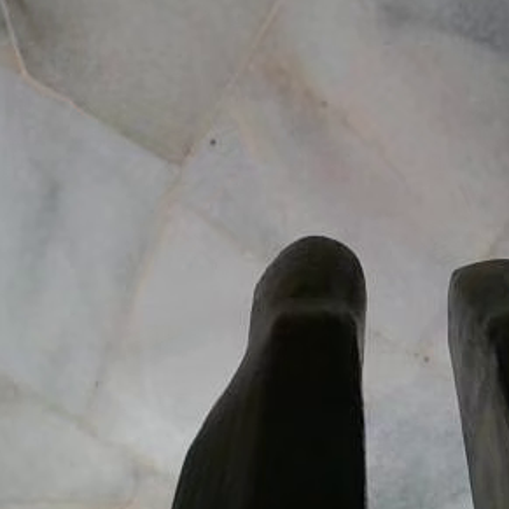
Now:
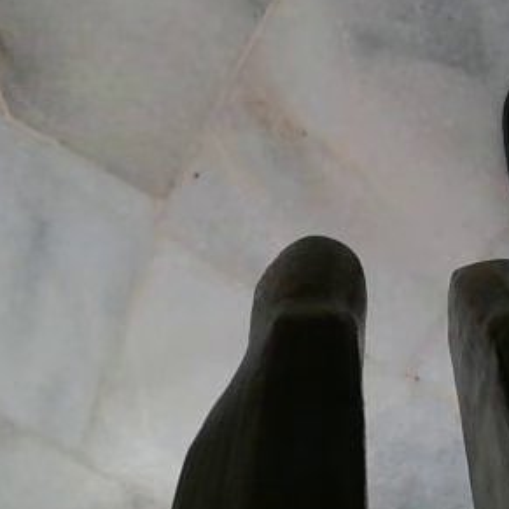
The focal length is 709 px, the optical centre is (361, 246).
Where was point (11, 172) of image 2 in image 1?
[25, 131]
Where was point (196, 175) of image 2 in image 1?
[213, 142]
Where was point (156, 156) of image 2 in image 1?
[173, 121]
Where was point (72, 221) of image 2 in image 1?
[85, 184]
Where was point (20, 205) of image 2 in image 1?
[32, 165]
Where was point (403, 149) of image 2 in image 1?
[424, 125]
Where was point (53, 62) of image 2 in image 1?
[73, 21]
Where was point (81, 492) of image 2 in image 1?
[82, 459]
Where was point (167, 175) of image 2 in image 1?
[183, 141]
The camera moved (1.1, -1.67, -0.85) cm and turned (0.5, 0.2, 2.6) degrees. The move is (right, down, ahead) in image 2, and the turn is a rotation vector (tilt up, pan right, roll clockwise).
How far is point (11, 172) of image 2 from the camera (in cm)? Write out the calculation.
Same point in image 1: (25, 131)
Lens distortion: small
Without the rotation = (25, 131) rotated by (-0.5, -0.2, -2.6) degrees = (18, 153)
Disparity in y = 153 - 172 = -19 px
Pixels from centre = 153 - 246 = -93 px
Depth = (focal length * move down - pixels from centre * move ahead) / disparity = (709 * (-1.67) - (-93) * (-0.85)) / (-19) = (-1184.03 - 79.05) / (-19) = -1263.08 / (-19) = 66.5 cm
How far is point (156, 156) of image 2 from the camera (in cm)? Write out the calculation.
Same point in image 1: (173, 121)
Lens distortion: small
Without the rotation = (173, 121) rotated by (-0.5, -0.2, -2.6) degrees = (165, 136)
Disparity in y = 136 - 156 = -20 px
Pixels from centre = 136 - 246 = -110 px
Depth = (focal length * move down - pixels from centre * move ahead) / disparity = (709 * (-1.67) - (-110) * (-0.85)) / (-20) = (-1184.03 - 93.5) / (-20) = -1277.53 / (-20) = 63.9 cm
